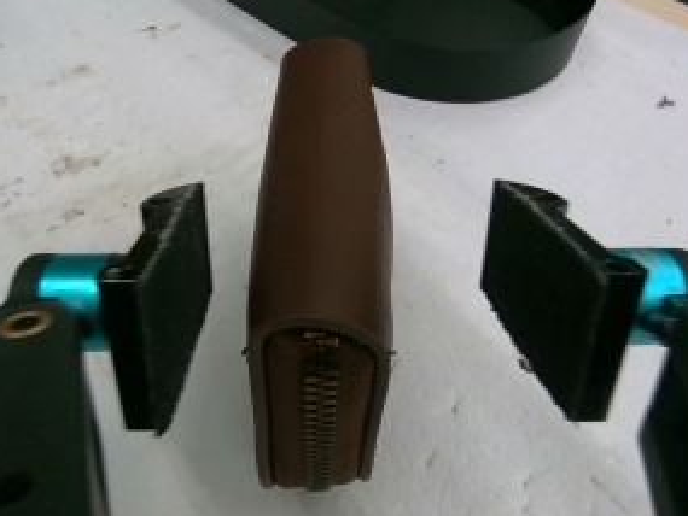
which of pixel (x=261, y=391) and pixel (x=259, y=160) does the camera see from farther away Pixel (x=259, y=160).
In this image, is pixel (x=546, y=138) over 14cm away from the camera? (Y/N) Y.
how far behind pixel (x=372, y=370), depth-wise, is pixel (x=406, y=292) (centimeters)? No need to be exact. About 10cm.
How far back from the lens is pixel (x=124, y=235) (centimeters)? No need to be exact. About 20cm.
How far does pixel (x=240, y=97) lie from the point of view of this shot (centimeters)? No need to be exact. About 26cm.
